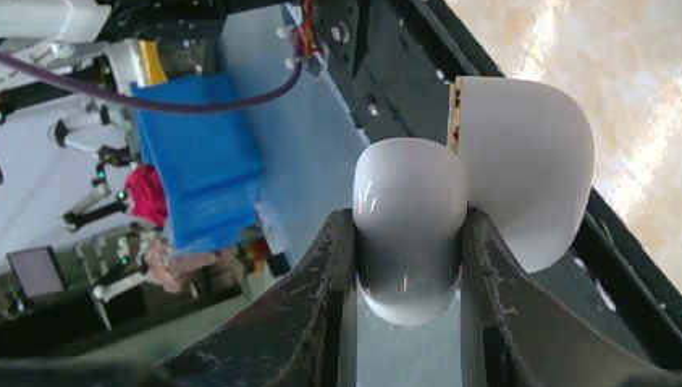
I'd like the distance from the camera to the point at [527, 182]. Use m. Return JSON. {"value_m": 0.133}
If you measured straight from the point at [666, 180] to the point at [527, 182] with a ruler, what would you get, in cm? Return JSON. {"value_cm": 12.9}
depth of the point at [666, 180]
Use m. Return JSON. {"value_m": 0.236}
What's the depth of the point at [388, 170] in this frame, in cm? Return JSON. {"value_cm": 12.7}
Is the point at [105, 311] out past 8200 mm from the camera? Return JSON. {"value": false}
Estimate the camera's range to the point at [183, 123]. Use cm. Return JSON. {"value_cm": 83.6}
